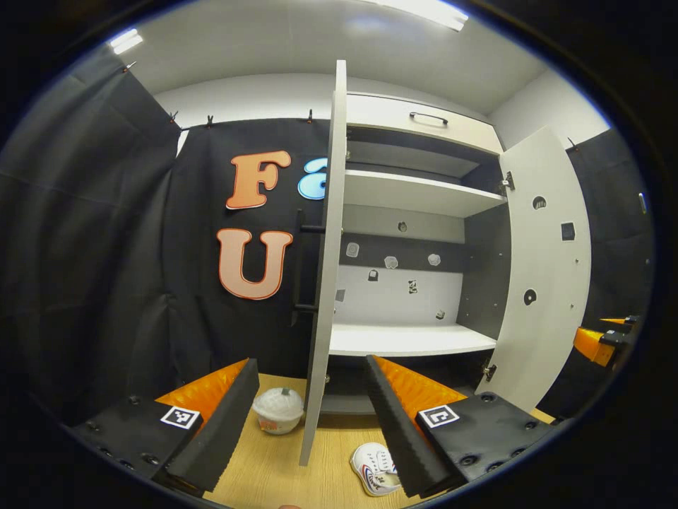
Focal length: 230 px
- How far away from the viewer does the surface at 217,116 sit?
- About 110.9 cm.
- Is the surface at 361,102 nearer to the point the photo was taken from than the surface at 484,276? (yes/no)
- yes
- Estimate how far from the lens the surface at 246,290 is.
- The camera is 95.6 cm from the surface at 246,290.
